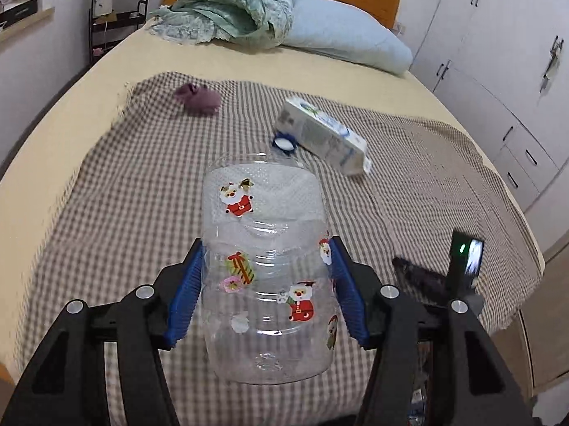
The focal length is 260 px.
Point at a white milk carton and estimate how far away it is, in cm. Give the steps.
Location: (315, 130)
Endpoints: (281, 108), (370, 167)
Size in pixels = √((370 - 281)² + (167 - 108)²) = 107 px
Actual size ≈ 23.1 cm
Depth = focal length × actual size / size in pixels = 260 × 23.1 / 107 = 56.1 cm
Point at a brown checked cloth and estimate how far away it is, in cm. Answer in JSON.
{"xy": [130, 218], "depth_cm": 33.8}
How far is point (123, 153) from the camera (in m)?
0.42
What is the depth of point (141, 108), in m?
0.47
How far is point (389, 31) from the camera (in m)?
1.21
